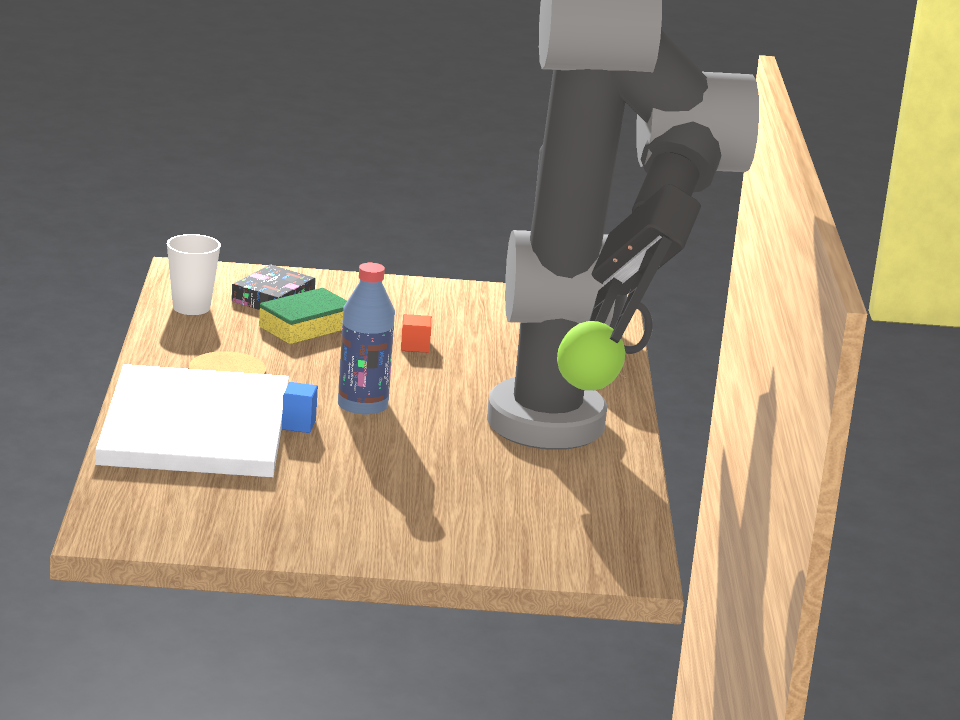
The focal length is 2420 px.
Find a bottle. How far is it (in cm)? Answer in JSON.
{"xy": [366, 344], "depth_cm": 285.2}
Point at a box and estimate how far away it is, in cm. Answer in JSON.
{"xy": [193, 421], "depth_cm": 278.9}
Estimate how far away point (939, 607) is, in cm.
400.8
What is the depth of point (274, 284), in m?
3.17
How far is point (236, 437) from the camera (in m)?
2.76
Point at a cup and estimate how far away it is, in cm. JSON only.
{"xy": [192, 272], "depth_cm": 308.6}
